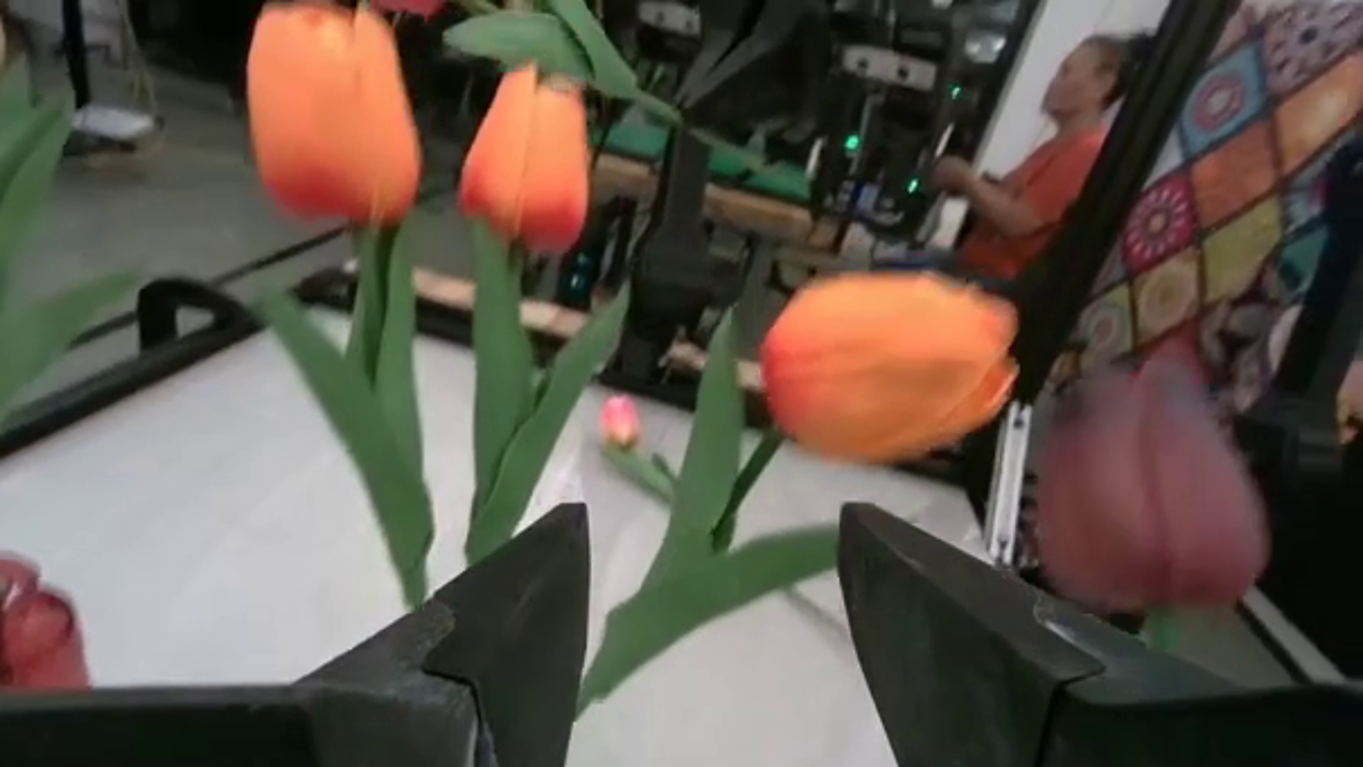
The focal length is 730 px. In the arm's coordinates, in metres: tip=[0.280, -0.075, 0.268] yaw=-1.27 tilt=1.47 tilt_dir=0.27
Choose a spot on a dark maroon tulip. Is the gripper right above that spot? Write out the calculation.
Dark maroon tulip: at (1149, 506)
Where the gripper would land: below the picture
Gap right in the picture ≈ 0.073 m
Gap up in the picture ≈ 0.012 m
Picture right, in the arm's axes = (cos(yaw), sin(yaw)) = (cos(-1.27), sin(-1.27)) = (0.296, -0.955)
Picture up, in the arm's axes = (-sin(yaw), cos(yaw)) = (0.955, 0.296)
Move = gap right × picture right + gap up × picture up = 0.073 × (0.296, -0.955) + 0.012 × (0.955, 0.296) = (0.033, -0.066) m
Target = tip + move = (0.280, -0.075) + (0.033, -0.066) = (0.313, -0.141) m
Distance to move = √(0.033² + (-0.066)²) = 0.074 m
Lined up (within 0.02 m)? 0.074 ≥ 0.02, so no
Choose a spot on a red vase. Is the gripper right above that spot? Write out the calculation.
Red vase: at (12, 646)
Where the gripper would land: below the picture
Gap right in the picture ≈ -0.184 m
Gap up in the picture ≈ 0.091 m
Picture right, in the arm's axes = (cos(yaw), sin(yaw)) = (cos(-1.27), sin(-1.27)) = (0.296, -0.955)
Picture up, in the arm's axes = (-sin(yaw), cos(yaw)) = (0.955, 0.296)
Move = gap right × picture right + gap up × picture up = -0.184 × (0.296, -0.955) + 0.091 × (0.955, 0.296) = (0.032, 0.203) m
Target = tip + move = (0.280, -0.075) + (0.032, 0.203) = (0.312, 0.128) m
Distance to move = √(0.032² + 0.203²) = 0.206 m
Lined up (within 0.02 m)? 0.206 ≥ 0.02, so no
